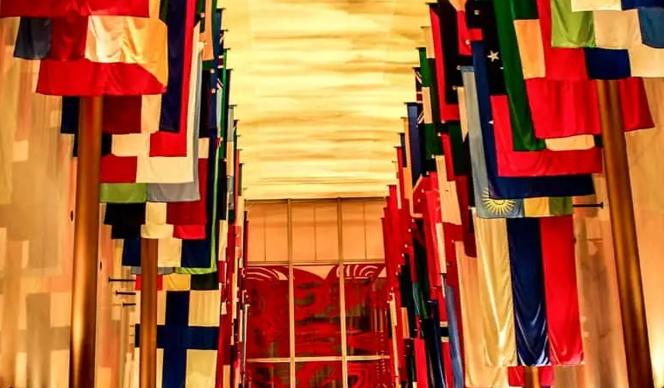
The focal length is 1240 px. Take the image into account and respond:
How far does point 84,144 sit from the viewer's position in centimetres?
1478

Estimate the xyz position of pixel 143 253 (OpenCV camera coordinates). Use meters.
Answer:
(-3.11, 0.97, 20.50)

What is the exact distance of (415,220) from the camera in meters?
31.1

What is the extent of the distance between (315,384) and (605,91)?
31458 mm

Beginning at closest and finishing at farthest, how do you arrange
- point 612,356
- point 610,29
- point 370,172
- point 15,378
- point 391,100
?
point 610,29, point 15,378, point 612,356, point 391,100, point 370,172

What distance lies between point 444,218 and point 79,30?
1075 centimetres

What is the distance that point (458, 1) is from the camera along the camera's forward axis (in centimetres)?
2018

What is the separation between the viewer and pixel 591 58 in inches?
569

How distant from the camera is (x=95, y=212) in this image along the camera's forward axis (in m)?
15.2

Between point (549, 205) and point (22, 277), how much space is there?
25.3ft

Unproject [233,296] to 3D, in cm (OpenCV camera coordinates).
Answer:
(-294, 303, 3694)

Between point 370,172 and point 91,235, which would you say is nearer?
point 91,235

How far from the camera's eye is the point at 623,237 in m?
15.8

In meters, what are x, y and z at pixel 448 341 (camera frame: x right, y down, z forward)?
(2.56, 3.22, 27.25)

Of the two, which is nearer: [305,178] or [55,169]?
[55,169]

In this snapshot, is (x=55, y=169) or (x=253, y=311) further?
(x=253, y=311)

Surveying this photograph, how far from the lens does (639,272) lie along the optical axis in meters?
15.6

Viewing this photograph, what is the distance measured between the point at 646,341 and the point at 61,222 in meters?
9.33

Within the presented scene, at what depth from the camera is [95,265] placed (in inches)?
610

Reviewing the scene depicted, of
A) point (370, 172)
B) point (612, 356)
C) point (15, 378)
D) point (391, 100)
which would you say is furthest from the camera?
point (370, 172)

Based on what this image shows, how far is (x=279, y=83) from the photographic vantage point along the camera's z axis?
33.6 meters

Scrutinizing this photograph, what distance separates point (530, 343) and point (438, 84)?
5.87 meters

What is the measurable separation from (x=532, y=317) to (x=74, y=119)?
7.40 meters
